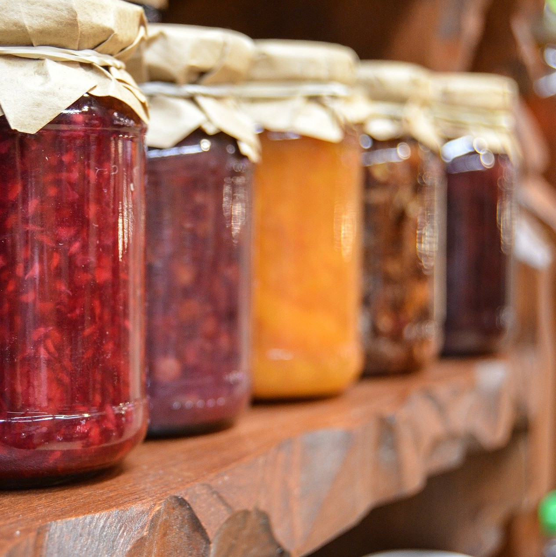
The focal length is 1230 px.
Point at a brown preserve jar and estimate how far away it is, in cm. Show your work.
Pixel: (400, 221)
Edge pixels: (395, 63), (404, 371)
Size in pixels = sqrt((404 - 395)^2 + (371 - 63)^2) = 308 px
True size: about 13.7 cm
Depth = focal length * true size / size in pixels = 1230 * 13.7 / 308 = 54.7 cm
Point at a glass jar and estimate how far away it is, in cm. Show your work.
Pixel: (197, 230)
Edge pixels: (197, 26), (197, 430)
Size in pixels = 430 - 26 = 404 px
True size: about 13.9 cm
Depth = focal length * true size / size in pixels = 1230 * 13.9 / 404 = 42.3 cm
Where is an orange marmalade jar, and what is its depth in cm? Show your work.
Pixel: (304, 221)
Edge pixels: (301, 43), (307, 394)
Size in pixels = sqrt((307 - 301)^2 + (394 - 43)^2) = 351 px
True size: about 13.8 cm
Depth = focal length * true size / size in pixels = 1230 * 13.8 / 351 = 48.4 cm
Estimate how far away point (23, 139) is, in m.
0.356
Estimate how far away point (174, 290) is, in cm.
42.1
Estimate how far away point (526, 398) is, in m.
0.630
